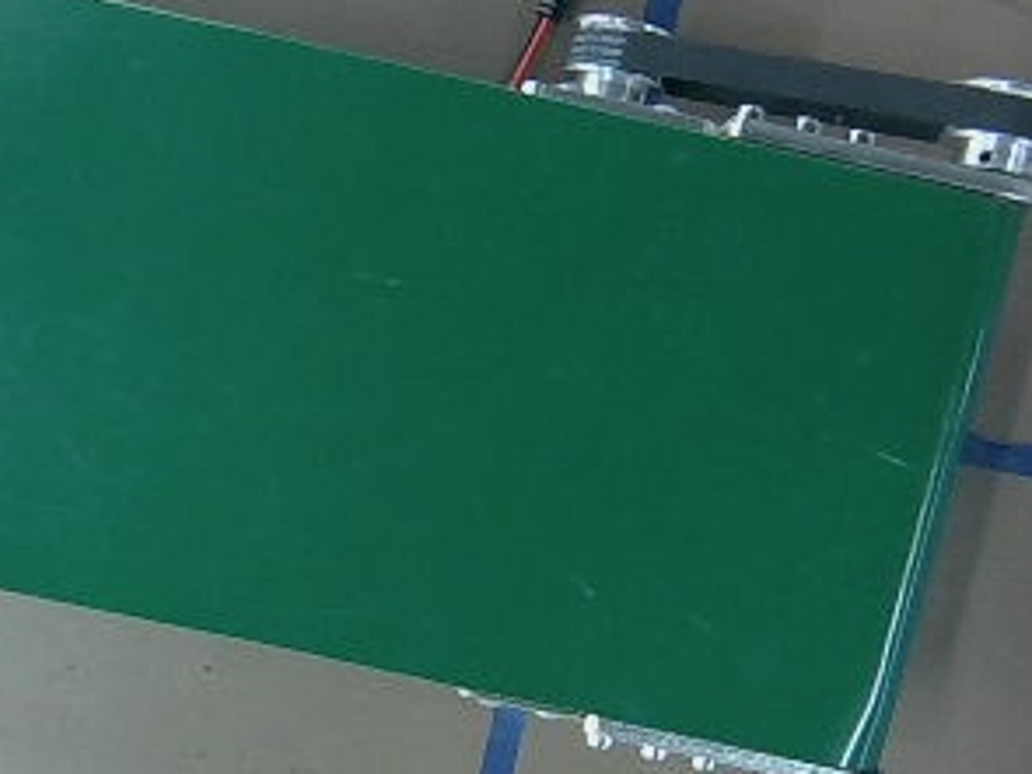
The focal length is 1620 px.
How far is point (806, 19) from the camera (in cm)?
46.2
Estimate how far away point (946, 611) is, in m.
0.486
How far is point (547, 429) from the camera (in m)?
0.406
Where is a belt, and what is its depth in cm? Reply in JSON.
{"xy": [103, 302], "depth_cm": 40.3}
